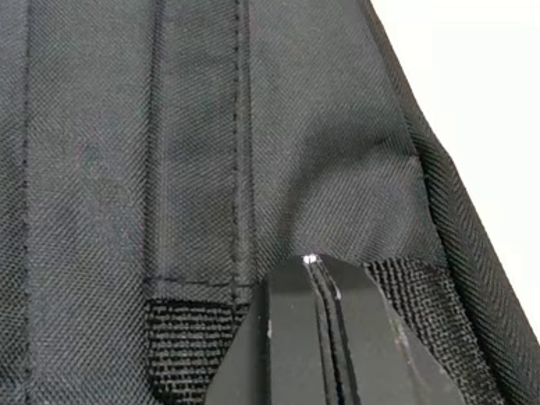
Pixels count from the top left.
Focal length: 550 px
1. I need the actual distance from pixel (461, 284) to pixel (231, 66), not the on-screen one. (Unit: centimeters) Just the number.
6.5
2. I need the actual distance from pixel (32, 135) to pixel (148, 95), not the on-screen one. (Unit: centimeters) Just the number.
2.4
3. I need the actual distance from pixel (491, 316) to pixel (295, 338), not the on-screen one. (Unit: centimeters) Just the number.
4.9
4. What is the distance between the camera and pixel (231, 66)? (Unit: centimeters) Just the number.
11.9
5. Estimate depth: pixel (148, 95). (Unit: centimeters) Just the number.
11.1
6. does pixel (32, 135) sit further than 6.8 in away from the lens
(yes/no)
No
